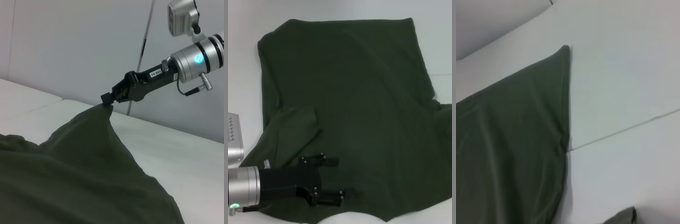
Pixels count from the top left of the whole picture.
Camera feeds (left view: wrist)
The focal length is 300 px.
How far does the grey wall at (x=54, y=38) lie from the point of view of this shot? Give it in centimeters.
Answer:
84.9
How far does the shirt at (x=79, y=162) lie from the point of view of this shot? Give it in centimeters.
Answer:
47.0
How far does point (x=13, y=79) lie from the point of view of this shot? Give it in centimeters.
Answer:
91.7
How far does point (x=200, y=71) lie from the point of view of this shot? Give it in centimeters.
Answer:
49.6
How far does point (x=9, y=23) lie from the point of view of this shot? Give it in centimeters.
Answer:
88.2
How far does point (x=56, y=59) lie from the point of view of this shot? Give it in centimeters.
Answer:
86.1
